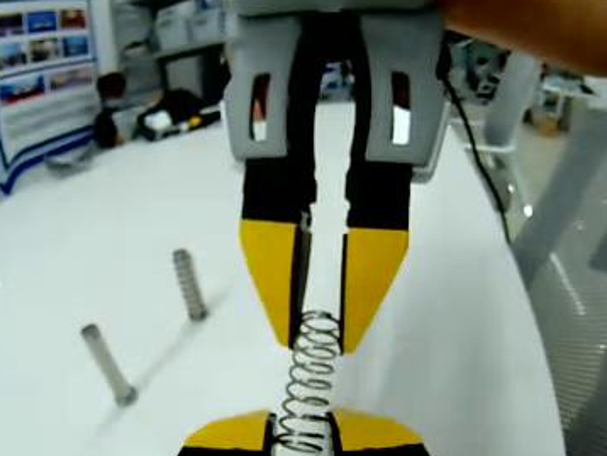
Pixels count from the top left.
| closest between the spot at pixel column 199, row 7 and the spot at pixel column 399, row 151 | spot at pixel column 399, row 151 |
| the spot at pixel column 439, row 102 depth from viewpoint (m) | 0.110 |
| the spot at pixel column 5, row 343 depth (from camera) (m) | 0.233 |
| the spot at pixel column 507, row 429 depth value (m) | 0.147 |
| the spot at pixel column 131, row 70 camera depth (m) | 2.504 |
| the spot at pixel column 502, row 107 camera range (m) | 1.104 |
